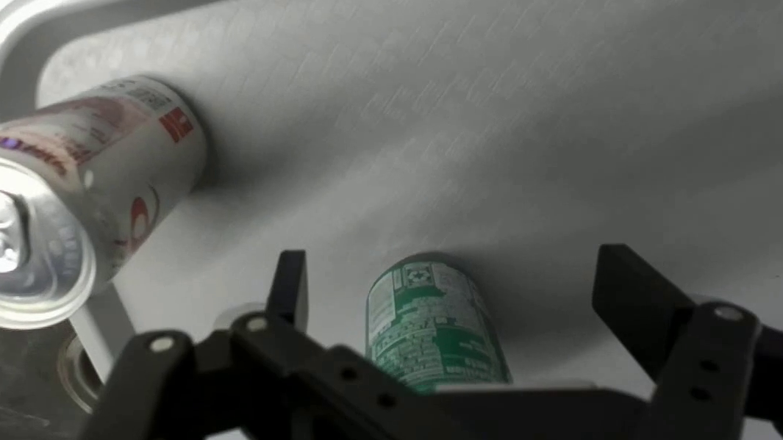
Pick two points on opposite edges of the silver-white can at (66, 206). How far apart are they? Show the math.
Physical size ≈ 5.1 cm
Opposite edges: (3, 124), (116, 270)
Size in pixels = √((116 - 3)² + (270 - 124)²) = 185 px
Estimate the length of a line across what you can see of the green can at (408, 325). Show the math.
Physical size ≈ 5.1 cm
Opposite edges: (366, 331), (487, 315)
Size in pixels = √((487 - 366)² + (331 - 315)²) = 122 px
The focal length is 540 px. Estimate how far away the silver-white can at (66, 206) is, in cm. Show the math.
Distance from the camera = focal length · physical size / size in pixels = 540 · 5.1 / 185 = 14.9 cm
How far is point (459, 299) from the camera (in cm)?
22.5
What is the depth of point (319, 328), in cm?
28.2
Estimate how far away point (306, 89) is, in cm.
23.2
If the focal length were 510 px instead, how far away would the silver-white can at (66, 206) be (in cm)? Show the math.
Distance from the camera = focal length · physical size / size in pixels = 510 · 5.1 / 185 = 14.1 cm
